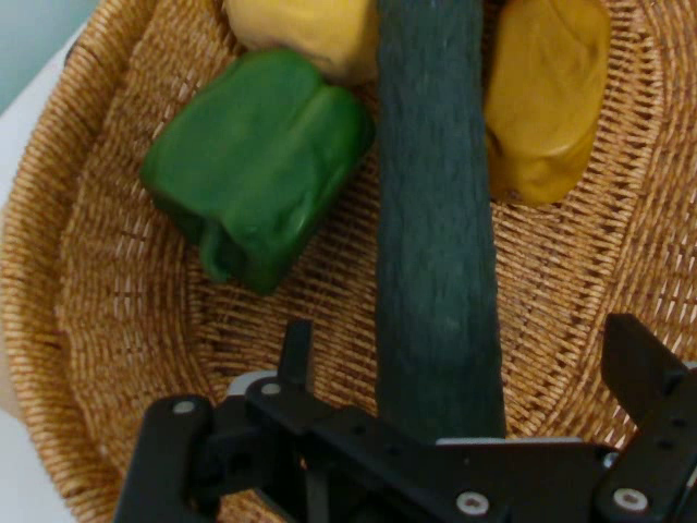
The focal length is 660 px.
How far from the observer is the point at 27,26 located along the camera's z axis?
0.326 metres

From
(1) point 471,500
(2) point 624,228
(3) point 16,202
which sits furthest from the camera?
(2) point 624,228

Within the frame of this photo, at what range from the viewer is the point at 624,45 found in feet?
1.014

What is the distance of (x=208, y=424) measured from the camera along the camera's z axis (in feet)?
0.417

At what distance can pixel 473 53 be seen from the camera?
0.211m

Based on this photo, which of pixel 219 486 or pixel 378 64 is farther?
pixel 378 64

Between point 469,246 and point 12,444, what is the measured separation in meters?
0.210

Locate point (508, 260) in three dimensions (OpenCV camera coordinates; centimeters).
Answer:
(6.9, 0.0, 28.7)

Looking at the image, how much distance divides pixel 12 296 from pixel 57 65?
0.505 feet

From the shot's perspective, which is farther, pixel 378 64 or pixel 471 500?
pixel 378 64

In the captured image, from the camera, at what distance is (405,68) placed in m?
0.212

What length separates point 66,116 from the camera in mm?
227

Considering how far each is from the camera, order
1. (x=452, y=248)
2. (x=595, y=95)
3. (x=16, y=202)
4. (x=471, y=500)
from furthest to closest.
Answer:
1. (x=595, y=95)
2. (x=16, y=202)
3. (x=452, y=248)
4. (x=471, y=500)

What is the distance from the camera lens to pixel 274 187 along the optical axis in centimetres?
22.9

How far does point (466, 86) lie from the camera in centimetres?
20.6

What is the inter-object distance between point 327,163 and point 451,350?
0.290 ft

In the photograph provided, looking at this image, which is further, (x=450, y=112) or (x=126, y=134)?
(x=126, y=134)

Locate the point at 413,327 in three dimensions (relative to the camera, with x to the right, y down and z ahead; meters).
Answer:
(0.018, 0.019, 0.188)

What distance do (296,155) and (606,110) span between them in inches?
6.07

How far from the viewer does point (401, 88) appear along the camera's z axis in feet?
0.689

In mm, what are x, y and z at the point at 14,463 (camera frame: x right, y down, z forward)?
(-139, 84, 275)

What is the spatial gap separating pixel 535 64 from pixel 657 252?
10.0cm

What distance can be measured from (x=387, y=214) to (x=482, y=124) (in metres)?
0.043
